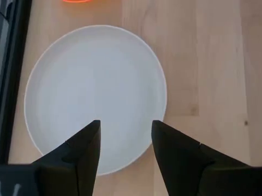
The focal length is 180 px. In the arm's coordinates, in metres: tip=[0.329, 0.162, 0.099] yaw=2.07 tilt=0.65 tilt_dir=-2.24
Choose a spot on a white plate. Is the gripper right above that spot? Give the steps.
White plate: pixel (95, 98)
Where the gripper would land: (146, 136)
Gap right in the picture ~ -0.065 m
Gap up in the picture ~ 0.050 m
Picture right, in the arm's axes = (cos(yaw), sin(yaw)) = (cos(2.07), sin(2.07)) = (-0.479, 0.878)
Picture up, in the arm's axes = (-sin(yaw), cos(yaw)) = (-0.878, -0.479)
Move = gap right * picture right + gap up * picture up = -0.065 * (-0.479, 0.878) + 0.050 * (-0.878, -0.479) = (-0.013, -0.081) m
Target = tip + move = (0.329, 0.162) + (-0.013, -0.081) = (0.316, 0.081) m
Length of the move = sqrt((-0.013)**2 + (-0.081)**2) = 0.082 m
Lined up (within 0.02 m)? 0.082 >= 0.02, so no
